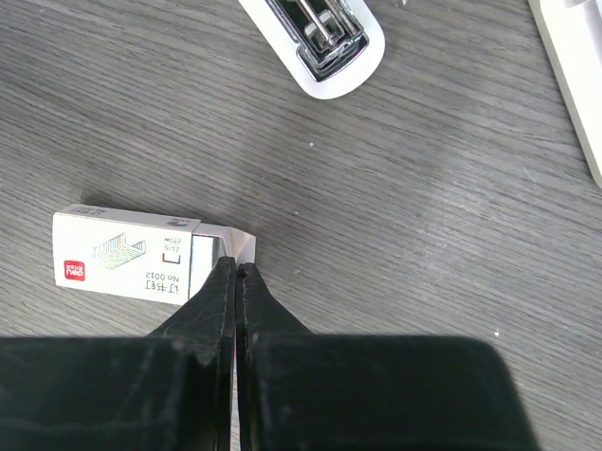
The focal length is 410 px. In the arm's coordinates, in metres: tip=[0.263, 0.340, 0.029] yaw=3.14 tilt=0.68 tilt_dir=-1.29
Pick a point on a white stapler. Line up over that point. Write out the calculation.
White stapler: pixel (321, 31)
Going straight down, the gripper lands at: (245, 258)
Gap right in the image: about 0.027 m
Gap up in the image: about 0.080 m
Image right, in the arm's axes = (cos(yaw), sin(yaw)) = (cos(3.14), sin(3.14)) = (-1.000, 0.002)
Image up, in the arm's axes = (-sin(yaw), cos(yaw)) = (-0.002, -1.000)
Move = gap right * image right + gap up * image up = 0.027 * (-1.000, 0.002) + 0.080 * (-0.002, -1.000) = (-0.027, -0.080) m
Target = tip + move = (0.263, 0.340) + (-0.027, -0.080) = (0.236, 0.260) m
Length of the move = sqrt((-0.027)^2 + (-0.080)^2) = 0.084 m
Lined up to begin with (within 0.02 m)? 0.084 >= 0.02, so no
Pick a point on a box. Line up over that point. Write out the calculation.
Box: pixel (140, 256)
Going straight down, the gripper lands at: (245, 258)
Gap right in the image: about -0.037 m
Gap up in the image: about 0.004 m
Image right, in the arm's axes = (cos(yaw), sin(yaw)) = (cos(3.14), sin(3.14)) = (-1.000, 0.002)
Image up, in the arm's axes = (-sin(yaw), cos(yaw)) = (-0.002, -1.000)
Move = gap right * image right + gap up * image up = -0.037 * (-1.000, 0.002) + 0.004 * (-0.002, -1.000) = (0.037, -0.004) m
Target = tip + move = (0.263, 0.340) + (0.037, -0.004) = (0.300, 0.336) m
Length of the move = sqrt(0.037^2 + (-0.004)^2) = 0.037 m
Lined up to begin with (within 0.02 m)? 0.037 >= 0.02, so no
